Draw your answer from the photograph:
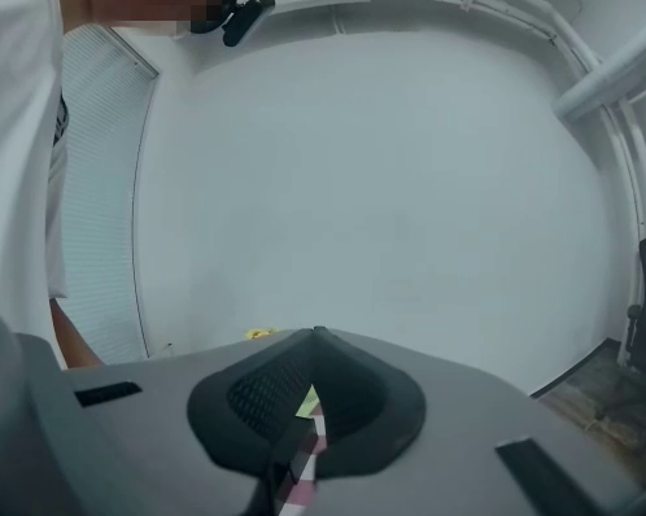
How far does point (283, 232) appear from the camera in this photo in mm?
893

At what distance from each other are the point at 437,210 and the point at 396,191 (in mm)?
216

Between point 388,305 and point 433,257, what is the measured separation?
300mm

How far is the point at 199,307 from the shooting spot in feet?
3.202

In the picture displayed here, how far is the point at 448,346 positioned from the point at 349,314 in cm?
53.0

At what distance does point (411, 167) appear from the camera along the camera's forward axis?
2.664ft

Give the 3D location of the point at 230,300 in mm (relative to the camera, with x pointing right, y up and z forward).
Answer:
(-472, -226, 951)

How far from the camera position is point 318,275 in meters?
0.893

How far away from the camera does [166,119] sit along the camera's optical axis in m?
0.802

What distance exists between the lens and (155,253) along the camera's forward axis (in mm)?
889

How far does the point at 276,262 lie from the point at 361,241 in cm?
40.0

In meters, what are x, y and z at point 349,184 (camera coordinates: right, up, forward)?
(0.124, 0.332, 0.847)

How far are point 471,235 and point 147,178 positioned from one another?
5.583 ft

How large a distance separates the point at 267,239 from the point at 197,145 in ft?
2.388

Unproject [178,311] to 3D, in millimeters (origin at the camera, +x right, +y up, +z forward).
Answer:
(-841, -342, 992)

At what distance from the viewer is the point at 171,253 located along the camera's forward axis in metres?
0.960

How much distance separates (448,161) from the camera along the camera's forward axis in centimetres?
79.0

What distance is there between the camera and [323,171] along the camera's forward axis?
0.853 metres

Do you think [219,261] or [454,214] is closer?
[454,214]
